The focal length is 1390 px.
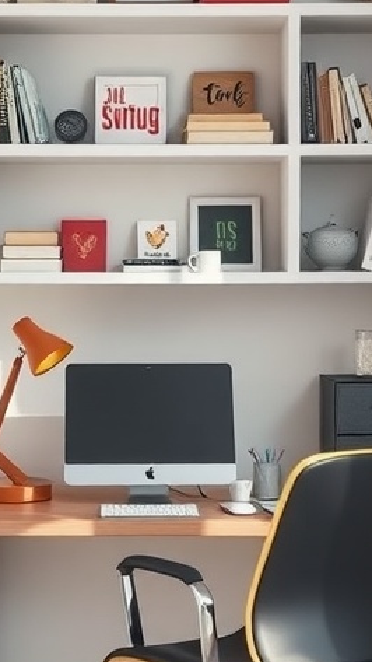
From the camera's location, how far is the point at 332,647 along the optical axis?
2.91m

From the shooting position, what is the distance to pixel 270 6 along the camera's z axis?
11.9 ft

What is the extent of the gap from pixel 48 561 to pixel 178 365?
26.9 inches

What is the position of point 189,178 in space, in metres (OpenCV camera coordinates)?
(0.01, -0.42, 3.87)

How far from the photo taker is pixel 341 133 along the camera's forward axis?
367cm

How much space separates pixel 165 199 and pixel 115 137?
0.72 feet

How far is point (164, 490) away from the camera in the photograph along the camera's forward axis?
362cm

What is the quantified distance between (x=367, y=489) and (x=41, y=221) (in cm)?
142

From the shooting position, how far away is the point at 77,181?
3868 mm

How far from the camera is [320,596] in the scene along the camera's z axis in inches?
114

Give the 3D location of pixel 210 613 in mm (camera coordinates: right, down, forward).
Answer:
(51, 588, 2879)

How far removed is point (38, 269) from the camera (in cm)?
364

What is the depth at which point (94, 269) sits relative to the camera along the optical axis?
3.78 meters

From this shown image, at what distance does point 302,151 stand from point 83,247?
65cm

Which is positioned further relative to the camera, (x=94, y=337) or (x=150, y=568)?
(x=94, y=337)

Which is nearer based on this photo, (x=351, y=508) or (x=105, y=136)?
(x=351, y=508)

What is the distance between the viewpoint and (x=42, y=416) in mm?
3882

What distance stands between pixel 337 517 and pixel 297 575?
5.9 inches

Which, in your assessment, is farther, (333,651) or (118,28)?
(118,28)

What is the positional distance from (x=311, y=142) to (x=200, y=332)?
2.02ft

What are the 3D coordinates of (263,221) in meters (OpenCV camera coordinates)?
(0.22, -0.30, 3.88)
